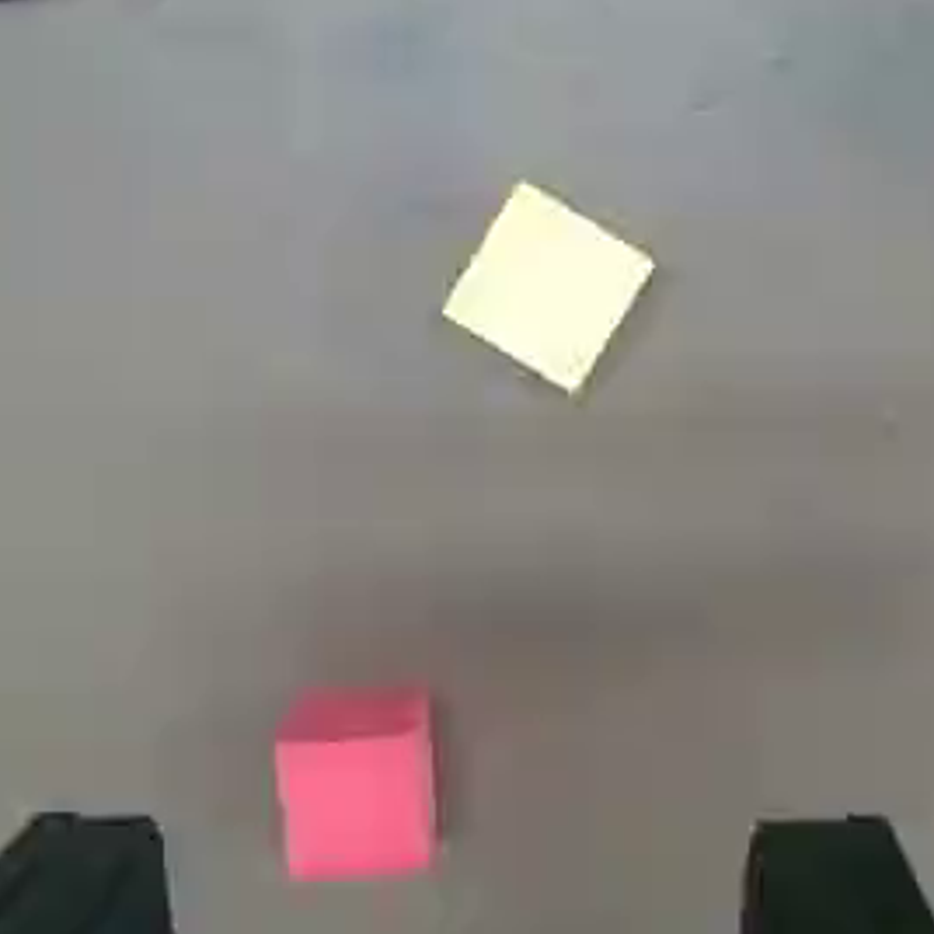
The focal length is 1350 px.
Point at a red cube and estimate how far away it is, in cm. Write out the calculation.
Location: (357, 789)
Edge pixels: (354, 687), (361, 879)
Span in the image = √((361 − 354)² + (879 − 687)²) = 192 px
Real span ≈ 8.2 cm
Depth = focal length × real span ÷ span in the image = 1350 × 8.2 ÷ 192 = 57.7 cm
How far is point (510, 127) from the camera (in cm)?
57.0
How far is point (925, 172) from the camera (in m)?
0.575
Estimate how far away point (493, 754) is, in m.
0.620
